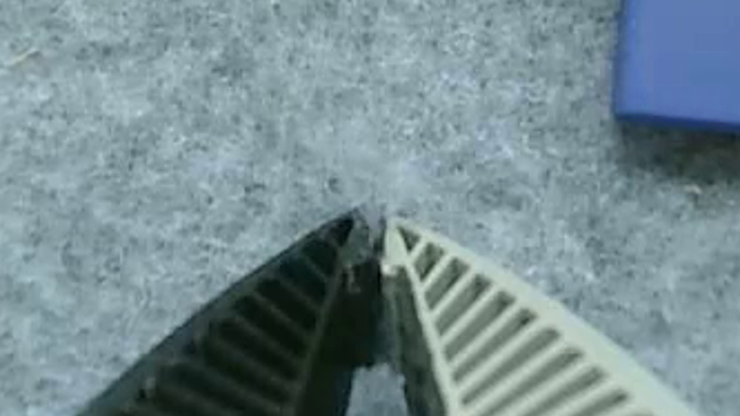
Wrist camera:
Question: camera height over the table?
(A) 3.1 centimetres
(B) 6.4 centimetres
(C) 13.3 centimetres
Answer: C

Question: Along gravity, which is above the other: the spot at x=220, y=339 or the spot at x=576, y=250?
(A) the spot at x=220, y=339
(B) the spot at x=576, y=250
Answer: A

